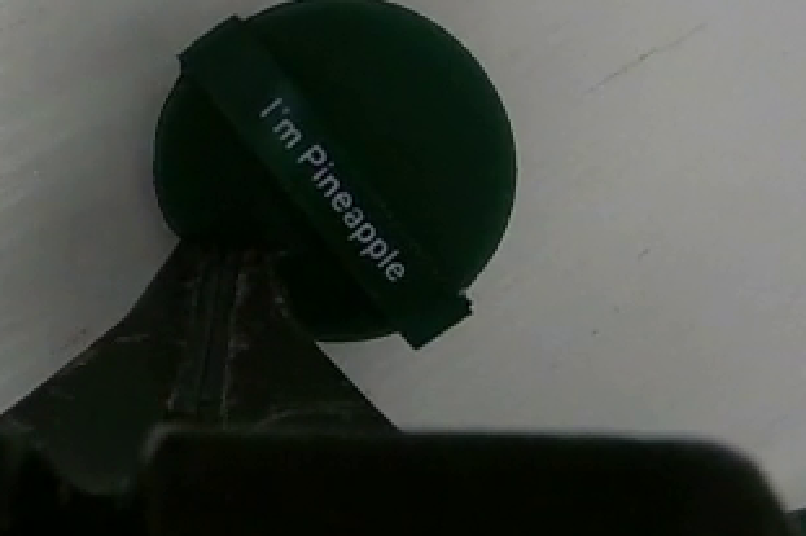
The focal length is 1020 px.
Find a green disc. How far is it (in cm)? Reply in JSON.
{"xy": [366, 97], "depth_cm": 13.6}
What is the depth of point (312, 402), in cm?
8.6
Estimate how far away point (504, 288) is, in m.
0.163
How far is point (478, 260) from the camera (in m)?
0.142
